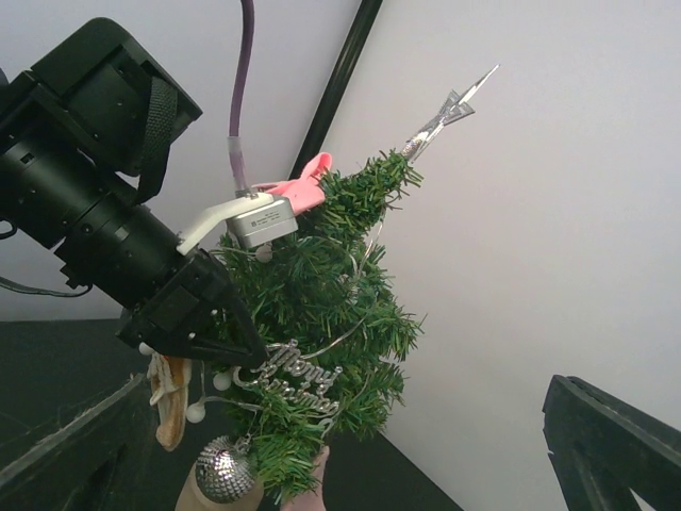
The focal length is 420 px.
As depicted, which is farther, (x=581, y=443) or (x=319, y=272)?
(x=319, y=272)

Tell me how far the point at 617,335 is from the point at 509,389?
0.17 meters

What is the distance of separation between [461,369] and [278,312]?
473 mm

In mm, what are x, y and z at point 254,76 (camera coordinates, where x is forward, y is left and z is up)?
(770, 151, 336)

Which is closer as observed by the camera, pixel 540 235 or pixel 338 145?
pixel 540 235

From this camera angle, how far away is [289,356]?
12.74 inches

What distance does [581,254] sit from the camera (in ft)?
1.95

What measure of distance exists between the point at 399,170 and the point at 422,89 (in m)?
0.52

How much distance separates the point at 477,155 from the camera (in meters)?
0.70

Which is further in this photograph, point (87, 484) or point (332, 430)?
point (332, 430)

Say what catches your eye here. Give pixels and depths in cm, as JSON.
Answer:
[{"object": "silver glitter ball", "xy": [225, 468], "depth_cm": 29.8}]

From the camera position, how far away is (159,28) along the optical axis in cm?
62.5

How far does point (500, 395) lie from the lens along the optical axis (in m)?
0.65

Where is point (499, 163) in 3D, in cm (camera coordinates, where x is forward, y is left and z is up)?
(67.6, -26.6, 15.2)

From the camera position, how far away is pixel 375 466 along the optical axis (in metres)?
0.64

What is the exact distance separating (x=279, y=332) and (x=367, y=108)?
64.6 centimetres

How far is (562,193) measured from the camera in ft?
2.01

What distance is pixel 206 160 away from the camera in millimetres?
778
